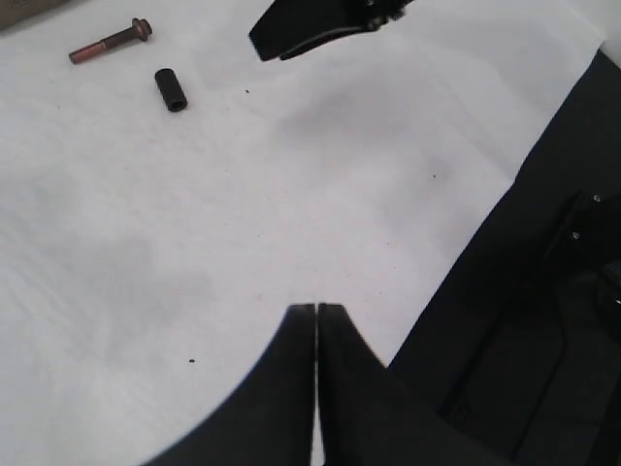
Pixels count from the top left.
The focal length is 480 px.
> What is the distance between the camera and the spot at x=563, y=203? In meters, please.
0.556
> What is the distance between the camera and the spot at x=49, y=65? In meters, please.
0.408
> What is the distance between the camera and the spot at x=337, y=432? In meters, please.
0.076
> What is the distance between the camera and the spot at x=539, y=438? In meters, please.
0.420
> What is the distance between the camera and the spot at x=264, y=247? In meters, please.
0.408
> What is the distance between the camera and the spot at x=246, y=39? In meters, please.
0.496
